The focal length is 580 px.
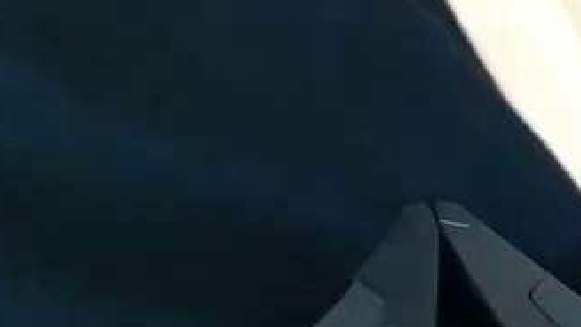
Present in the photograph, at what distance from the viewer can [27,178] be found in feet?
0.489

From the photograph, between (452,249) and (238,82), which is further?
(238,82)

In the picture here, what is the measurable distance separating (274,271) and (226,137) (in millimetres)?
35

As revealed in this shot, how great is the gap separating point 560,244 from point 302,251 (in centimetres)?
6.3

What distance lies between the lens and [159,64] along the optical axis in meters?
0.155

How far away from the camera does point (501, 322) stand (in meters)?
0.063

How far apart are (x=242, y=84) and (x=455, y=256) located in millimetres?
87

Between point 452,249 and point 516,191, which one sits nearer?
point 452,249

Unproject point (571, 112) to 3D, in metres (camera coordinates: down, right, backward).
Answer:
(-0.014, 0.076, -0.147)

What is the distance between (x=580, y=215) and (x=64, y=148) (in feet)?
0.423

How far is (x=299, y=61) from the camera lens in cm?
15.2

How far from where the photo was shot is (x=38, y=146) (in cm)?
15.1

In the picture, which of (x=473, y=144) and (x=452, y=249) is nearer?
(x=452, y=249)

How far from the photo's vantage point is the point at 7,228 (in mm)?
147

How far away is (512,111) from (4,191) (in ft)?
0.417

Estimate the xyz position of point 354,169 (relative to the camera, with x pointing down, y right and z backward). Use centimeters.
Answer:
(0.2, 1.6, -14.4)

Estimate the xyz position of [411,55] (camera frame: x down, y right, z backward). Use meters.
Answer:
(-0.028, 0.032, -0.149)

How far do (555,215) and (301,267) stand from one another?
0.064m

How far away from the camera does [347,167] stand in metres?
0.144

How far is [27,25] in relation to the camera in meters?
0.159

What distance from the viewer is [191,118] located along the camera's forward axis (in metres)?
0.151
